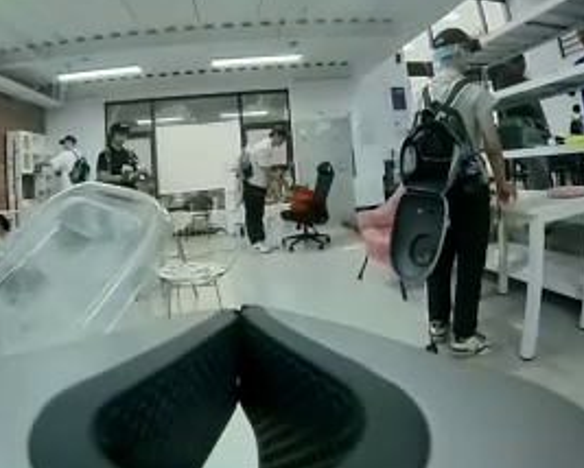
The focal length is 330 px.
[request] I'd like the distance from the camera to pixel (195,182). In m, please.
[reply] 4.732 m
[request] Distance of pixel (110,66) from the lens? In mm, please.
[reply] 3457 mm
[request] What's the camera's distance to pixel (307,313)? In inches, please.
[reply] 95.7 in
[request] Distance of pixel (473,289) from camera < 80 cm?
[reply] nope
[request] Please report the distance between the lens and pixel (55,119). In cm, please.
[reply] 425.2 cm
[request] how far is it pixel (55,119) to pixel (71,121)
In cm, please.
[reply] 29.8 cm
